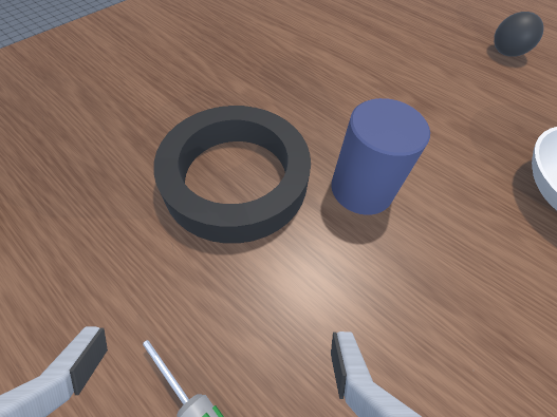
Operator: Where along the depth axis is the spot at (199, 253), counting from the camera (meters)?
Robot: about 0.215 m
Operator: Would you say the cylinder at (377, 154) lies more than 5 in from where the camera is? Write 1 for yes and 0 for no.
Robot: 1
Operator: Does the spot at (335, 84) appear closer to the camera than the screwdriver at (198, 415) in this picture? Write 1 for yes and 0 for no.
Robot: 0
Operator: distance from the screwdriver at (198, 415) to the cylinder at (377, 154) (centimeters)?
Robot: about 15.8 cm
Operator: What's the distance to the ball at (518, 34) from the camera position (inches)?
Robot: about 12.5 in
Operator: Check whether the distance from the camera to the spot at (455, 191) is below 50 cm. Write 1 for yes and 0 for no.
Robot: 1
